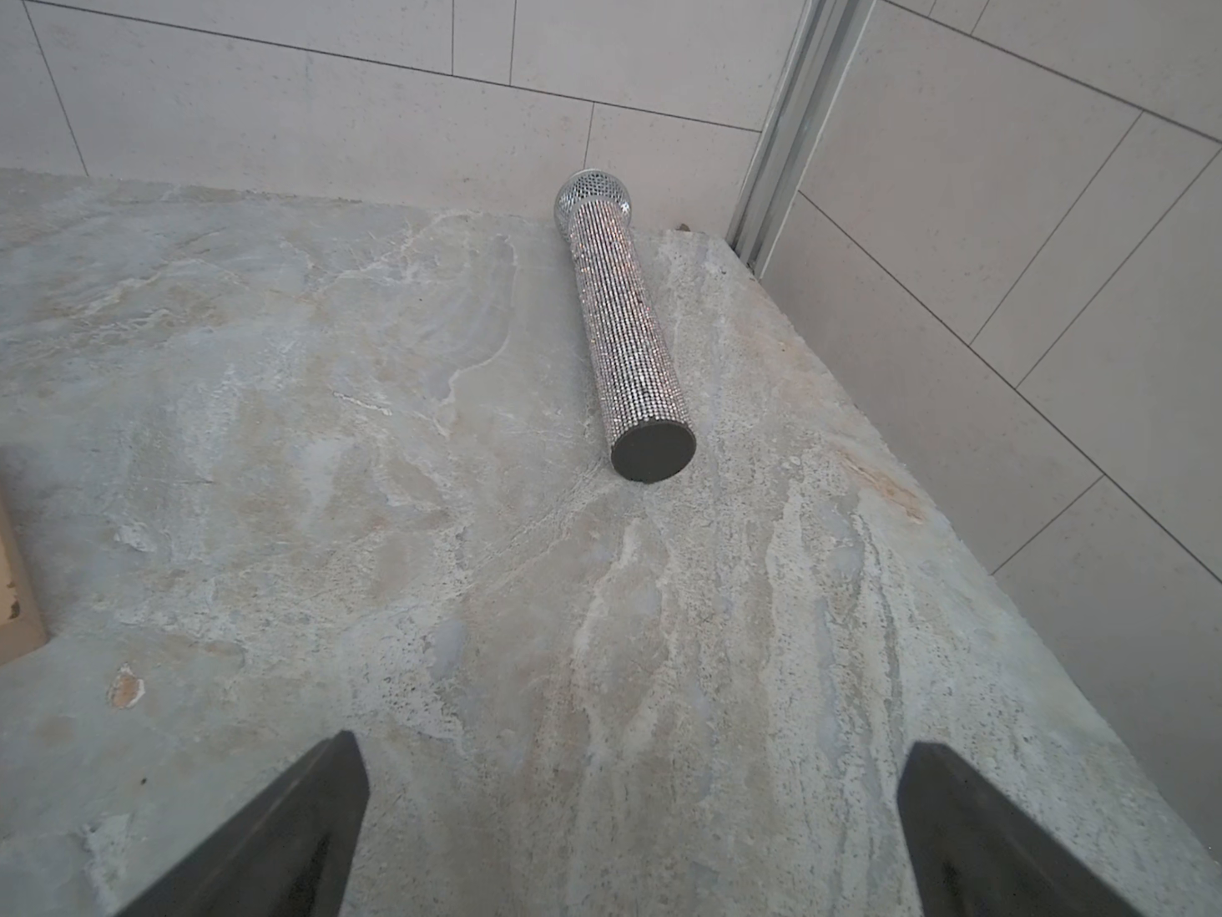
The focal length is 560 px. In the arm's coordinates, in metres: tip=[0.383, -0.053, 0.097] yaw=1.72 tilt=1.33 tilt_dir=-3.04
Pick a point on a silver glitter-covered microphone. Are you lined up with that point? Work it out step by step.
Silver glitter-covered microphone: pixel (633, 323)
Going straight down, the gripper lands at: (571, 895)
Error right in the image ≈ 0.006 m
Error up in the image ≈ 0.202 m
Image right, in the arm's axes = (cos(yaw), sin(yaw)) = (cos(1.72), sin(1.72)) = (-0.149, 0.989)
Image up, in the arm's axes = (-sin(yaw), cos(yaw)) = (-0.989, -0.149)
Move = error right × image right + error up × image up = 0.006 × (-0.149, 0.989) + 0.202 × (-0.989, -0.149) = (-0.201, -0.024) m
New position = tip + move = (0.383, -0.053) + (-0.201, -0.024) = (0.182, -0.077) m
Distance to move = √((-0.201)² + (-0.024)²) = 0.202 m
Lined up (within 0.02 m)? 0.202 ≥ 0.02, so no
